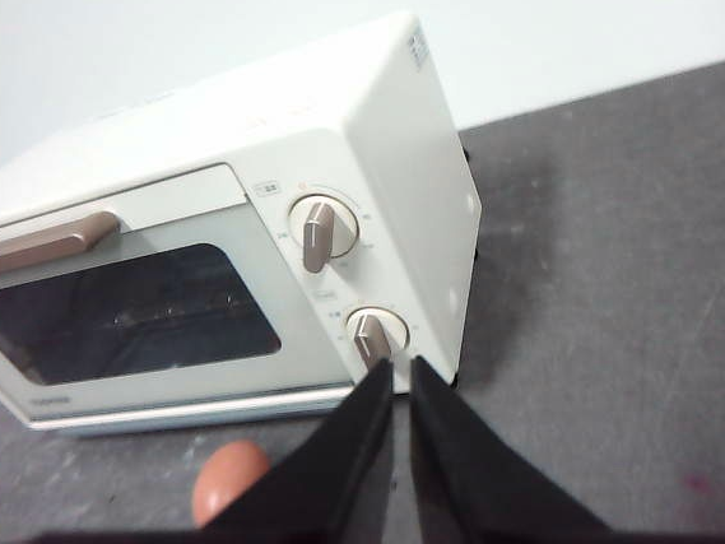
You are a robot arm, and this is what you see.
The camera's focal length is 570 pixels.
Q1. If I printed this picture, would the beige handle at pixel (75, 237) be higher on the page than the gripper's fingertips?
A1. Yes.

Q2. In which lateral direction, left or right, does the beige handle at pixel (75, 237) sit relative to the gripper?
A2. Relative to the gripper, the beige handle at pixel (75, 237) is on the left.

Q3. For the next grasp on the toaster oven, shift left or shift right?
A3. The toaster oven lies to the gripper's left.

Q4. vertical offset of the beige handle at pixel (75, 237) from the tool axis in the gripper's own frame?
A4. The up/down move of the end effector in its own frame that lines it up with the beige handle at pixel (75, 237) is 3.4 cm down.

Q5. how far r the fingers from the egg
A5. From the fingertips, the distance to the egg comes to 25.9 cm.

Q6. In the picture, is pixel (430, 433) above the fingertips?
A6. No.

